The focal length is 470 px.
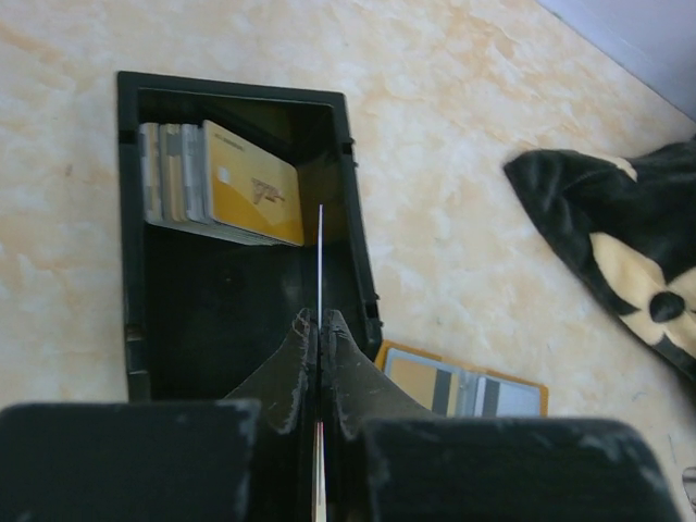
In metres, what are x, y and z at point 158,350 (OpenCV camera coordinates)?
(-0.110, 0.052, 0.264)

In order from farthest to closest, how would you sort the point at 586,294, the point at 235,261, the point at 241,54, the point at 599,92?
1. the point at 599,92
2. the point at 586,294
3. the point at 241,54
4. the point at 235,261

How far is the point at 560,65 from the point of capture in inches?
18.93

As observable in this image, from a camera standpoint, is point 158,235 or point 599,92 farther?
point 599,92

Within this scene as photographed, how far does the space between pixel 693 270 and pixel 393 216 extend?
0.239 meters

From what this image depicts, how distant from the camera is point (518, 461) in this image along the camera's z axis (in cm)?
3.2

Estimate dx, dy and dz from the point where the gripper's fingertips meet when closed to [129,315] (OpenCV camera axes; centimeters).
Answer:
(-8.3, 0.4, 4.3)

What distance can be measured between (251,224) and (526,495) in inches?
9.36

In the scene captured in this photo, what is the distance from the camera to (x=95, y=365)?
249 millimetres

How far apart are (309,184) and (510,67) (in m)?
0.273

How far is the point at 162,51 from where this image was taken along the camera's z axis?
30.8cm

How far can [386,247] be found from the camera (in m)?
0.346

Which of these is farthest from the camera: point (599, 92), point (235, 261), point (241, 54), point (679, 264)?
point (599, 92)

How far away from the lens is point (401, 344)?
331mm

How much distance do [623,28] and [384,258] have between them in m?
0.405

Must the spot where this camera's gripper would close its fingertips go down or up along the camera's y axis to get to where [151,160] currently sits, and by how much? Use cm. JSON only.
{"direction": "up", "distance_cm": 7.0}

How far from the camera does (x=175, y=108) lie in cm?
23.1

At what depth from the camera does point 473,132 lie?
0.410 metres

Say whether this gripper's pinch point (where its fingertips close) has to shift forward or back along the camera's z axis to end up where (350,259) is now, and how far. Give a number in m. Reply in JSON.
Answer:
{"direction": "forward", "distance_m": 0.099}

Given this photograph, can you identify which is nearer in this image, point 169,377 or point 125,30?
point 169,377

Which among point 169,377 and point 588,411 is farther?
point 588,411

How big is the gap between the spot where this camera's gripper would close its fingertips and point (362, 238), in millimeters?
106

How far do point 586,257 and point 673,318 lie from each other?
8.6 centimetres

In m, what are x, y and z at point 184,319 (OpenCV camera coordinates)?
(-0.098, 0.035, 0.274)

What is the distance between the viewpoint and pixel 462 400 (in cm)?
33.2

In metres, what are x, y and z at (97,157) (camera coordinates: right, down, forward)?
(-0.152, -0.063, 0.274)

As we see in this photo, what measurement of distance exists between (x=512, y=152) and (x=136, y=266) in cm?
34.1
